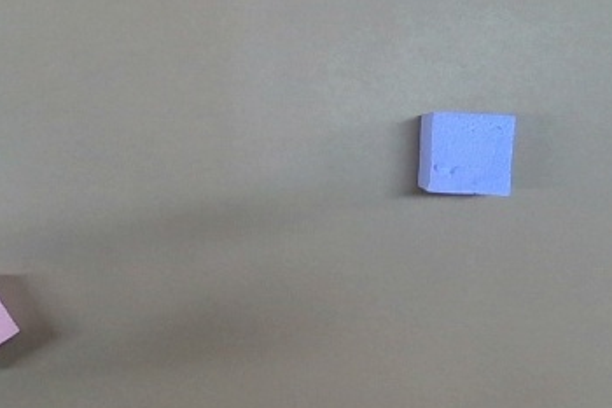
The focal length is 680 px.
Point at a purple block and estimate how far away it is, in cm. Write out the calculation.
Location: (465, 146)
Opposite edges: (464, 193), (468, 112)
Apparent size = sqrt((468 - 464)^2 + (193 - 112)^2) = 81 px
True size ≈ 5.8 cm
Depth = focal length * true size / apparent size = 680 * 5.8 / 81 = 48.7 cm
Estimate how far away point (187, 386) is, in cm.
58.4
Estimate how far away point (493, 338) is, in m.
0.571
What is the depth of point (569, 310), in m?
0.567
